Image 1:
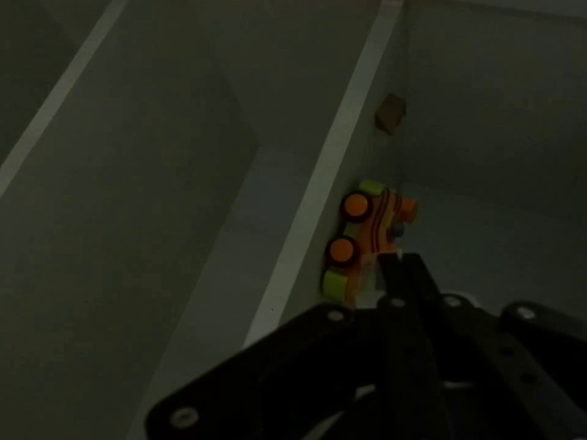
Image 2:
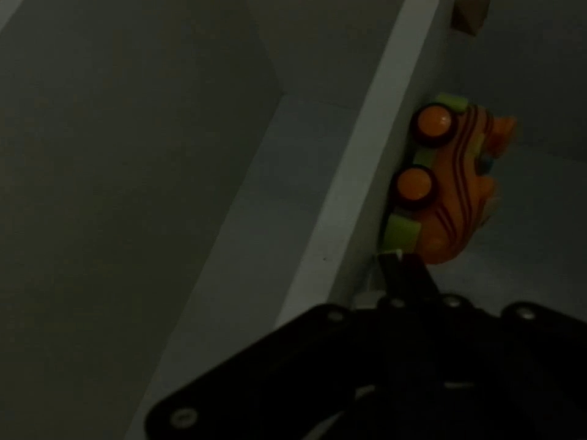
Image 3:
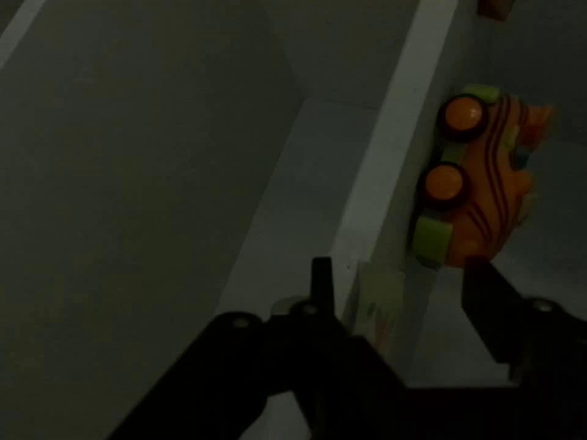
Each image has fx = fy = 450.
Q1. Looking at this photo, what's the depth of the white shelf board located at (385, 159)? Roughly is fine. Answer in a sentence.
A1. The depth is 213 mm.

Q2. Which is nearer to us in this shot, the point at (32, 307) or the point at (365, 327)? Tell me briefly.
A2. Going with the point at (365, 327).

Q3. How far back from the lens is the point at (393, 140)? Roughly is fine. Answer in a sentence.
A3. I'd estimate 216 mm.

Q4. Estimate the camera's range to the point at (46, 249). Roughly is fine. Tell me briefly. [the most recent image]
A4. 384 mm, roughly.

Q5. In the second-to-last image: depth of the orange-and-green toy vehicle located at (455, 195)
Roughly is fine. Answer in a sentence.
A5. It's 278 mm away.

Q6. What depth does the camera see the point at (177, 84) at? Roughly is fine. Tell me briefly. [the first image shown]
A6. About 600 mm from the camera.

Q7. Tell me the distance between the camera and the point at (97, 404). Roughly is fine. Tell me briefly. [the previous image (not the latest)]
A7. 532 mm.

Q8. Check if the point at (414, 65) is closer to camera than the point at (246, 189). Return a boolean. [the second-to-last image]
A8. True

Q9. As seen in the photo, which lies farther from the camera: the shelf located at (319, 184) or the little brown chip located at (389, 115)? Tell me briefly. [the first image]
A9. Probably the little brown chip.

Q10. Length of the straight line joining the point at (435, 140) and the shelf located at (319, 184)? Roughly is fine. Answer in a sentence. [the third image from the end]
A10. It's about 339 mm.

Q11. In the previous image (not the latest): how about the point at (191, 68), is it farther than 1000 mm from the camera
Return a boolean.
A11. False

